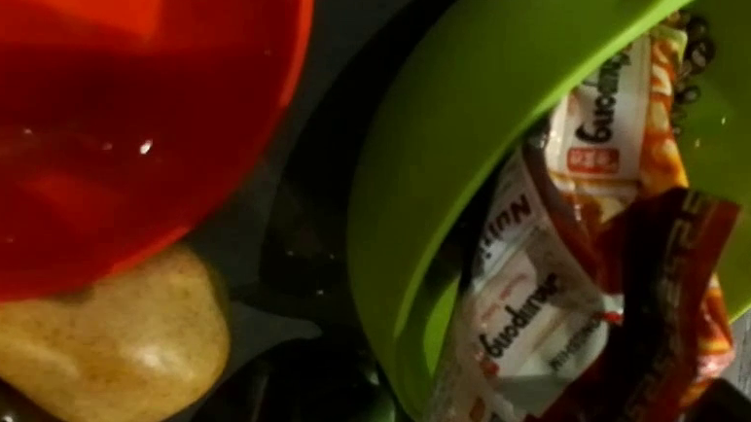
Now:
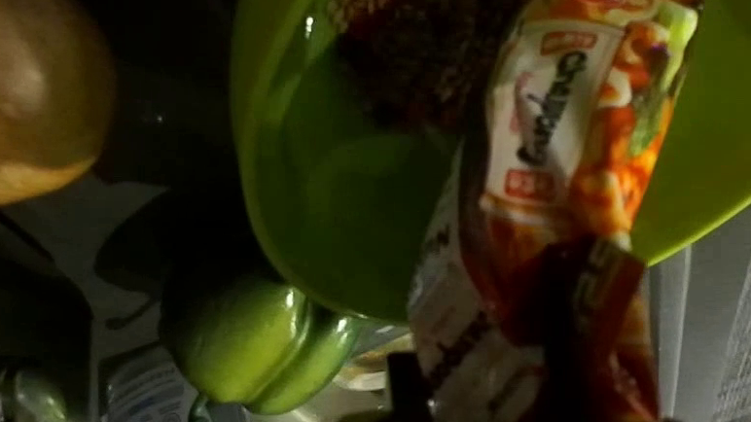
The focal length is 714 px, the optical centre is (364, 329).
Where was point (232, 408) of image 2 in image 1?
out of view
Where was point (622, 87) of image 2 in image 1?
hidden
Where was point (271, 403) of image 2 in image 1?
out of view
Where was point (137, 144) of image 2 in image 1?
hidden
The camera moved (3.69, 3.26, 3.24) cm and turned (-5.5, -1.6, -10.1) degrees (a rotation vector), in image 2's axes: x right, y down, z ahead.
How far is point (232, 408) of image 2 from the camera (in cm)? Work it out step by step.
In image 1: out of view, so can't triangulate
Estimated depth ≈ 36.8 cm
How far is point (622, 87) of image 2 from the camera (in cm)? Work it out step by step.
In image 1: hidden, so can't triangulate
Estimated depth ≈ 14.7 cm
